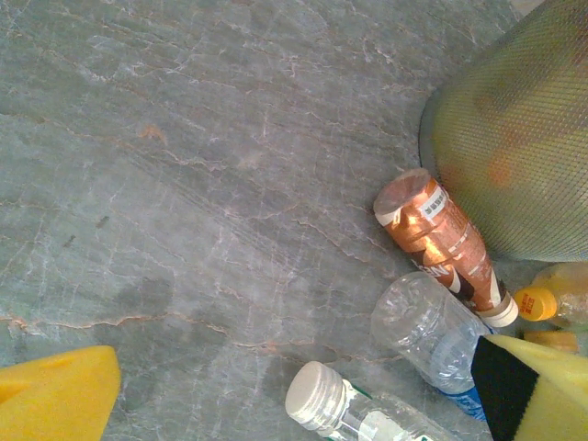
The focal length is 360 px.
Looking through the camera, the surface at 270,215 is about 11.3 in away.
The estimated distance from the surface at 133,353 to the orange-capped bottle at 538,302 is 13.4 in.
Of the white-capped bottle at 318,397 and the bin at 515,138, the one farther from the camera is the bin.
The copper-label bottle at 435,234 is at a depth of 10.5 in.
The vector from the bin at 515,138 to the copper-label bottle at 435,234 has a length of 4.1 in.
